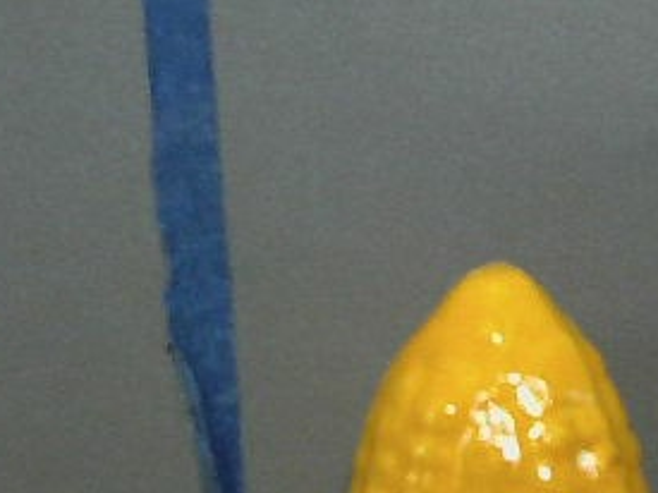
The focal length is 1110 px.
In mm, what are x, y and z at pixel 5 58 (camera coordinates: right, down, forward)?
(-47, -28, 165)

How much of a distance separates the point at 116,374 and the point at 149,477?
1.6 centimetres

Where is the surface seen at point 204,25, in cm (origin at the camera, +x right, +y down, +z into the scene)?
(-1.8, -3.3, 16.4)

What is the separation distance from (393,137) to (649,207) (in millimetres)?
40

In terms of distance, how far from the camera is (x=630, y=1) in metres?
0.164

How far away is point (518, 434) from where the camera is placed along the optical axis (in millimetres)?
131

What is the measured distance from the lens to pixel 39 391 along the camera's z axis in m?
0.165

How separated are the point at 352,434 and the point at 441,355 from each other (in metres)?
0.032

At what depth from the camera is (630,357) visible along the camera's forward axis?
0.164 m

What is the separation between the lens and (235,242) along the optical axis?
16.5 centimetres

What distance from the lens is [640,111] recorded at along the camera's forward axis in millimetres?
164

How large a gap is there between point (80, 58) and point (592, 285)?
0.083 metres

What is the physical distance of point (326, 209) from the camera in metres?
0.164

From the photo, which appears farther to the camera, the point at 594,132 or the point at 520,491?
the point at 594,132

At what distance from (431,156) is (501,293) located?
3.1 centimetres

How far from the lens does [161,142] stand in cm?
16.5

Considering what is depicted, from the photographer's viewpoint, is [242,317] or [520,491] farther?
[242,317]

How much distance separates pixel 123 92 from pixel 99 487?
58mm

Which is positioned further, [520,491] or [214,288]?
[214,288]

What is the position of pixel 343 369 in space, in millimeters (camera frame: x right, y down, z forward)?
(2, 18, 165)

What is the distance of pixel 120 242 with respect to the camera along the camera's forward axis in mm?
165
